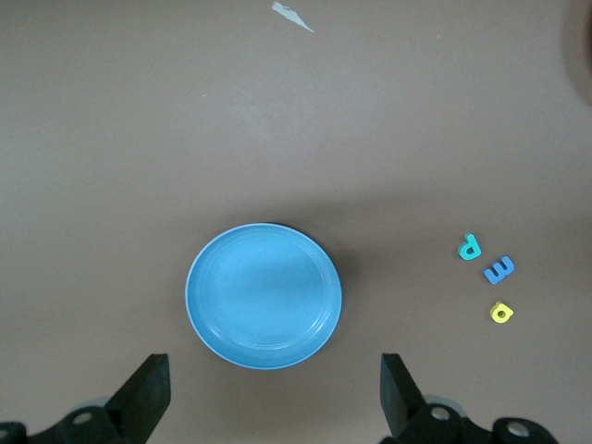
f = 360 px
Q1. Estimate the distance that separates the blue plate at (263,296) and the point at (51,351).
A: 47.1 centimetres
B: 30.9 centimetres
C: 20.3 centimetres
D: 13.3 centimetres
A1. B

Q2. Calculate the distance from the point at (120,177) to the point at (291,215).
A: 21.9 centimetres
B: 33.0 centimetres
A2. A

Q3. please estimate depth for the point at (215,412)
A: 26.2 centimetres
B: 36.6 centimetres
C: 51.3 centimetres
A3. C

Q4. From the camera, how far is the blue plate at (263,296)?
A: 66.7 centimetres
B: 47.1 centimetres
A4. B

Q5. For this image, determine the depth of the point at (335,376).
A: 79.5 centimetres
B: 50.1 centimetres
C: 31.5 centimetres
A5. B

